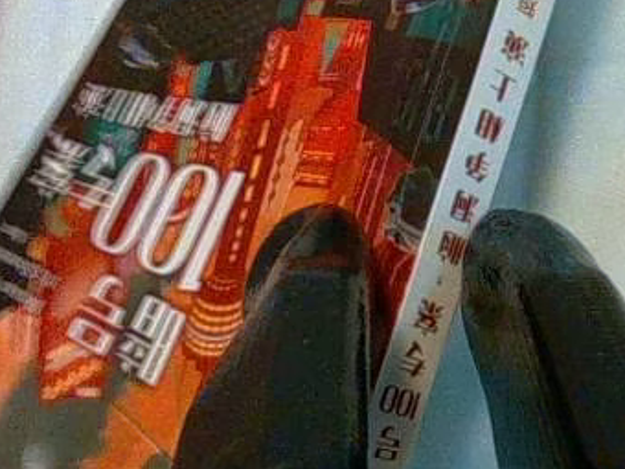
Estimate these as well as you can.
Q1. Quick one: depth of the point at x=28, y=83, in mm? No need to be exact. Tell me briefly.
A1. Around 234 mm.

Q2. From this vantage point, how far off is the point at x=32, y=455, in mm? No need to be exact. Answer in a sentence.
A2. It's 164 mm away.

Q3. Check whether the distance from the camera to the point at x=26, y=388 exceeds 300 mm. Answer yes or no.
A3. no

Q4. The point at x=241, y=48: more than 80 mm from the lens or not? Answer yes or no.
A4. yes

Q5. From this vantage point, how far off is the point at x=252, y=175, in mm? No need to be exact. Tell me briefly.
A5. 149 mm, roughly.

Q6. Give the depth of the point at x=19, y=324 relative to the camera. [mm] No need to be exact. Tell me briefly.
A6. Close to 184 mm.

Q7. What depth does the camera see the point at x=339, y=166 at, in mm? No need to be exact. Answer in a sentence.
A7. That's 130 mm.

